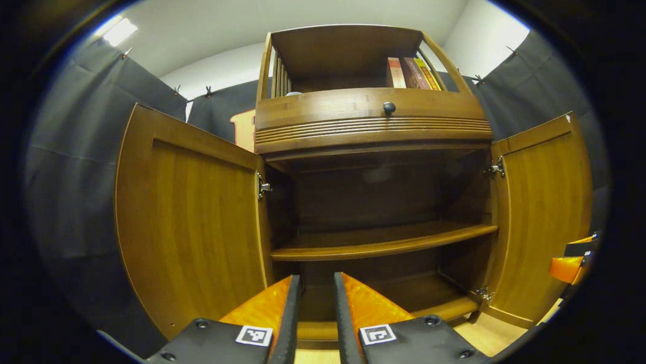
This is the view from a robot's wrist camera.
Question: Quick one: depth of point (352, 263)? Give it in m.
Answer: 0.668 m

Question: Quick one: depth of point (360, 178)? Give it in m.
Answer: 0.684 m

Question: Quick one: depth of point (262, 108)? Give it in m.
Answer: 0.404 m

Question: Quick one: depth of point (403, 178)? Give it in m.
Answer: 0.680 m

